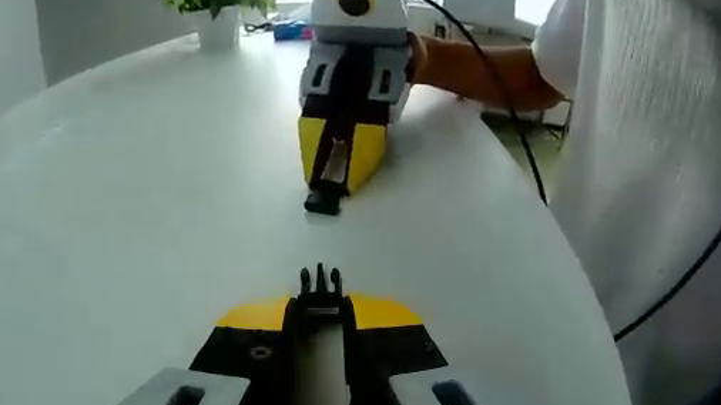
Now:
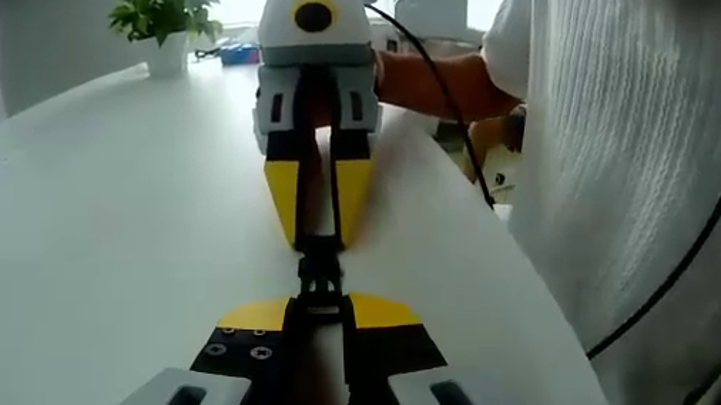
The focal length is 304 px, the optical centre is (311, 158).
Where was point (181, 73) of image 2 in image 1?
[232, 46]
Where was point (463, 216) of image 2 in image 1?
[518, 200]
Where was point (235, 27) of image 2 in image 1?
[289, 3]
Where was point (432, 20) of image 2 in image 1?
[481, 8]
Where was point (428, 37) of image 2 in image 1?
[477, 25]
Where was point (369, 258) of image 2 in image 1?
[439, 231]
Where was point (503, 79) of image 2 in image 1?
[552, 74]
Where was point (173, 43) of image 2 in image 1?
[225, 16]
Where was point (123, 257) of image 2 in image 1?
[198, 220]
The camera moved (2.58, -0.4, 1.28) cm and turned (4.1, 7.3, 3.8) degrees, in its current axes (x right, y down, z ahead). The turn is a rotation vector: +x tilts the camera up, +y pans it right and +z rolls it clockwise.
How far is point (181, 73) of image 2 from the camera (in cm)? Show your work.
In image 1: (232, 46)
Lens distortion: too large to triangulate
Estimated depth ≈ 83.4 cm
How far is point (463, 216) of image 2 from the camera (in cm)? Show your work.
In image 1: (518, 200)
Lens distortion: too large to triangulate
Estimated depth ≈ 18.6 cm
